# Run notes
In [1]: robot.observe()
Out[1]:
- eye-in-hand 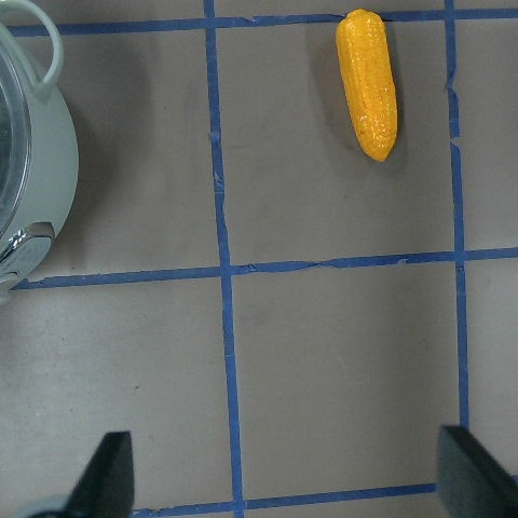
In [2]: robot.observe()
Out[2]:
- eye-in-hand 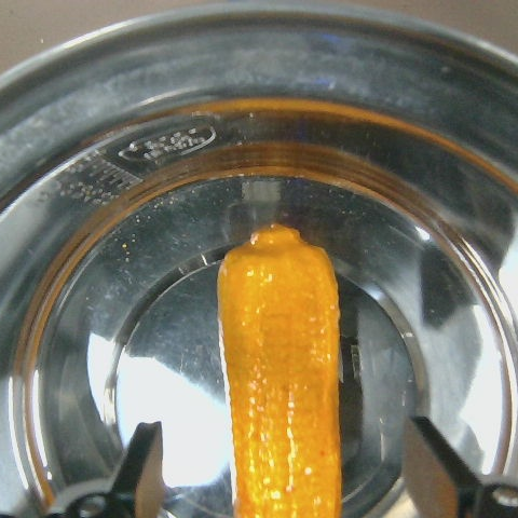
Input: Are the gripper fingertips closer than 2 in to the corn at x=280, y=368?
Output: Yes.
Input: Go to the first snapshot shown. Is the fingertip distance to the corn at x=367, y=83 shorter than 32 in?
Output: Yes.
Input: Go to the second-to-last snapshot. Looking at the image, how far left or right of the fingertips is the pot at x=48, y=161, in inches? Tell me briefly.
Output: 6.3 in to the left.
